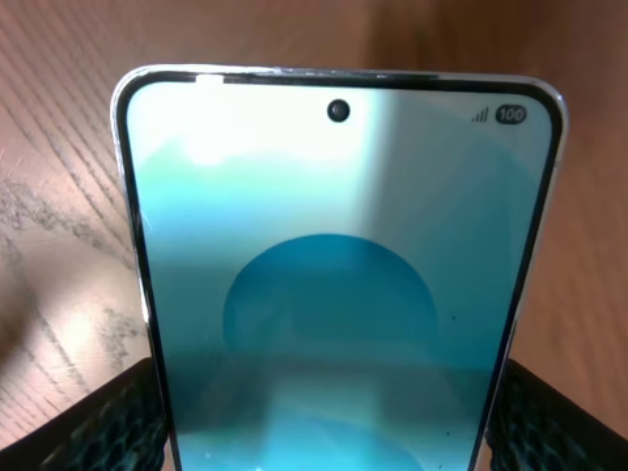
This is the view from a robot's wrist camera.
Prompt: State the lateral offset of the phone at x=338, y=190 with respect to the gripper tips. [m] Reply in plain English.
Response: From here, 0.004 metres to the right.

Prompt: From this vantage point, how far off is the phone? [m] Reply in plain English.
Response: 0.070 metres.

